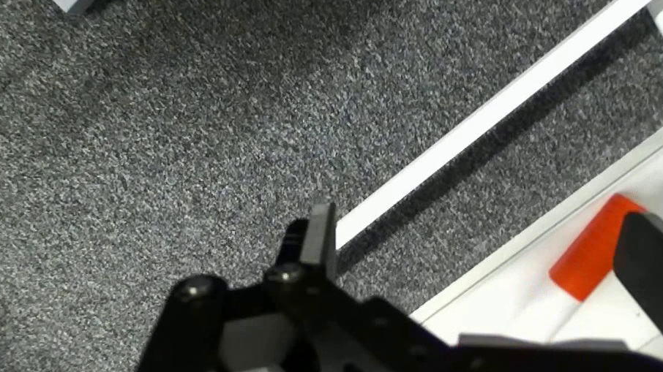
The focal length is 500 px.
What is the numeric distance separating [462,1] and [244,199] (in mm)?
494

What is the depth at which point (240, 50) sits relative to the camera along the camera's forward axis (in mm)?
828

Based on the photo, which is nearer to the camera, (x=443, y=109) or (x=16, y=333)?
(x=443, y=109)

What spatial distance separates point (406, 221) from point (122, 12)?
584mm

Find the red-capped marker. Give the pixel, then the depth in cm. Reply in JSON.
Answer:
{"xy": [595, 250], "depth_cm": 19.1}

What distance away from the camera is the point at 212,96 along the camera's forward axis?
2.783ft

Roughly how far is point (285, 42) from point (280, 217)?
0.301 meters

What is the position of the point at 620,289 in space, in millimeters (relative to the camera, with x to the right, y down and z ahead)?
(123, 44, 208)

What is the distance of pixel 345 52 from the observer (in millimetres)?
829

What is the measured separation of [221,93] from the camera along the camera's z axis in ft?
2.778

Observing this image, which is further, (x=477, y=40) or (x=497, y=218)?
(x=497, y=218)

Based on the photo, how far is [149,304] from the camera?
951mm

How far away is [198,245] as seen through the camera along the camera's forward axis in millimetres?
919

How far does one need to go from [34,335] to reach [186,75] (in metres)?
0.585

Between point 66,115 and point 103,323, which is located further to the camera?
point 103,323

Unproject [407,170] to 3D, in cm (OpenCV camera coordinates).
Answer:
(10.4, -2.1, 67.9)

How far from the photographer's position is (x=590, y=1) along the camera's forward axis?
0.806 metres

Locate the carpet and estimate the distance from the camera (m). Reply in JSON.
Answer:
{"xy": [181, 123], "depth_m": 0.860}

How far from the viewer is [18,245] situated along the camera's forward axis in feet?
3.015
